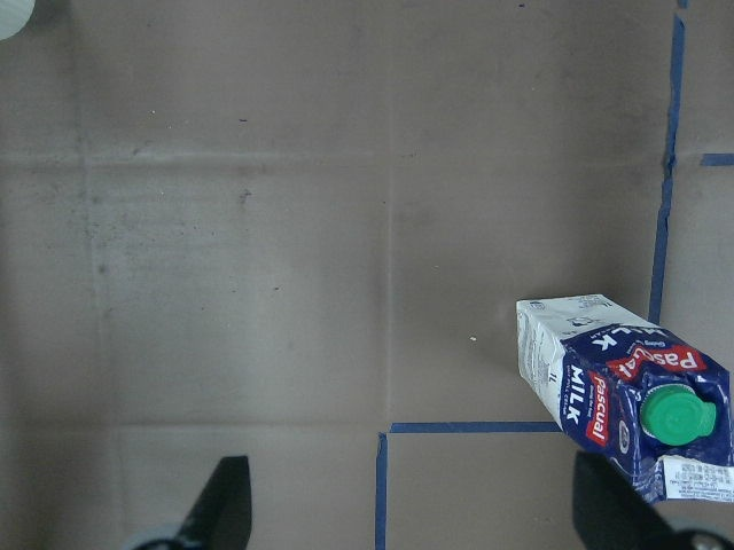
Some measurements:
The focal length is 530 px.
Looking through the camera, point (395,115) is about 17.2 inches away.
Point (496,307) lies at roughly 18.4 inches from the camera.
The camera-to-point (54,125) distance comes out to 17.2 inches.
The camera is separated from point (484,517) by 19.9 inches.
